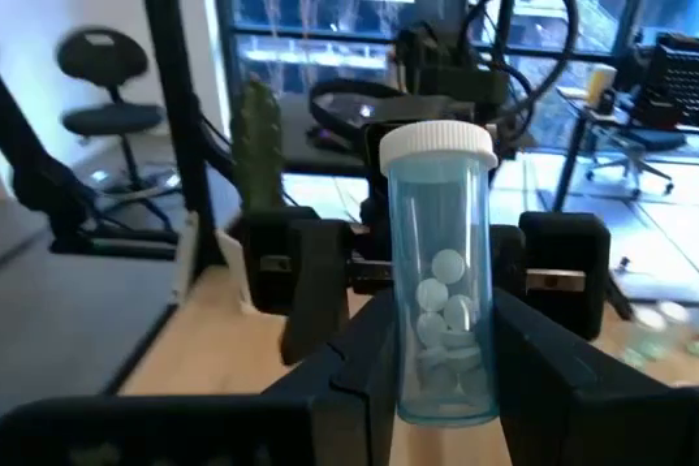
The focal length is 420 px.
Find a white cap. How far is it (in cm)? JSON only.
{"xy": [417, 139], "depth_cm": 9.2}
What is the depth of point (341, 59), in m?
3.615
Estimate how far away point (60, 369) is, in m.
1.485
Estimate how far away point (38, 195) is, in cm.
67.5
